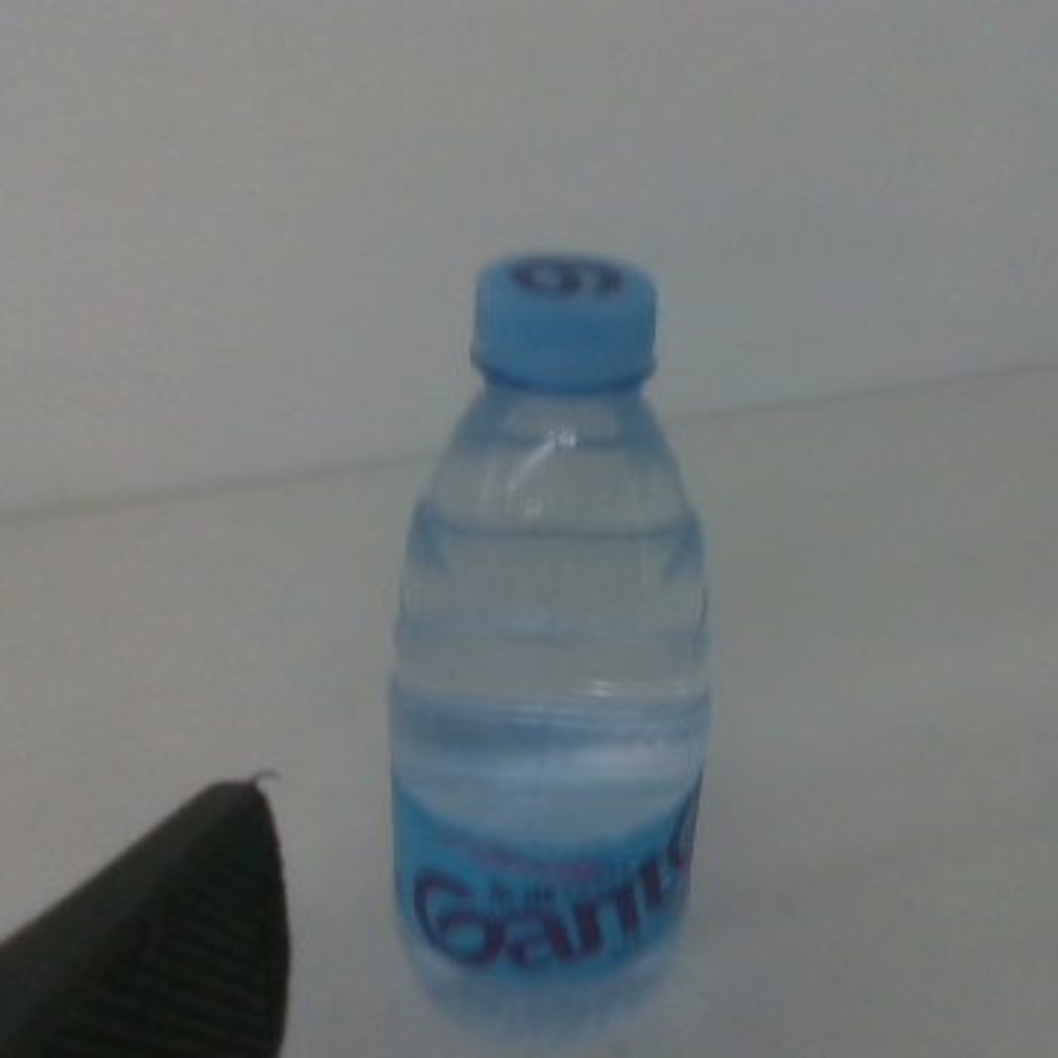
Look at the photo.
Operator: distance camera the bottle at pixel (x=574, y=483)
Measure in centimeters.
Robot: That's 22.4 centimeters.
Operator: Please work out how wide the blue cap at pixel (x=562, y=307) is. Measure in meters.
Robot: 0.022 meters
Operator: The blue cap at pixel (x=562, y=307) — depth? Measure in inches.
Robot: The depth is 8.2 inches.
